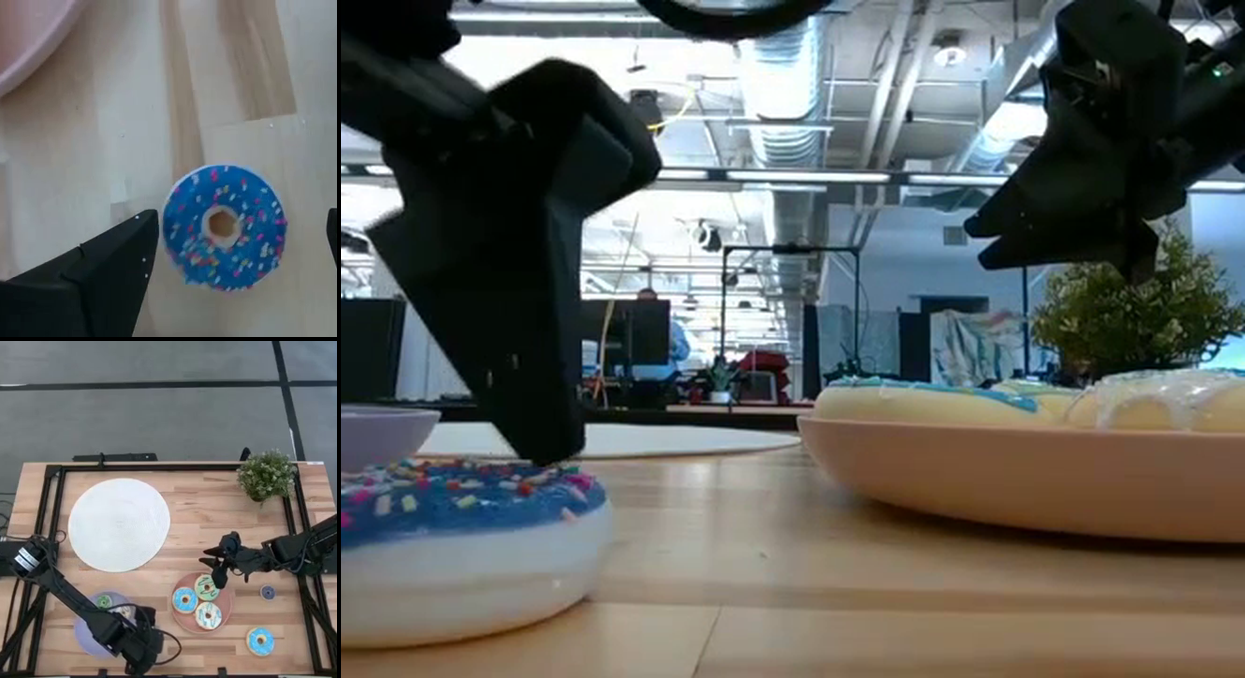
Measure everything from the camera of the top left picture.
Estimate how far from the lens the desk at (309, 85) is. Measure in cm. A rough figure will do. ~12 centimeters.
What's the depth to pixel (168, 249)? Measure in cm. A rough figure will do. ~11 centimeters.
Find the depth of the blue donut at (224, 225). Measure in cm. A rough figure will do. ~11 centimeters.
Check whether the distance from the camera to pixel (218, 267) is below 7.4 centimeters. No.
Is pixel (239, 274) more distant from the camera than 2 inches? Yes.
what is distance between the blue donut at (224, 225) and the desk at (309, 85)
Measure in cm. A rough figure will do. ~7 centimeters.
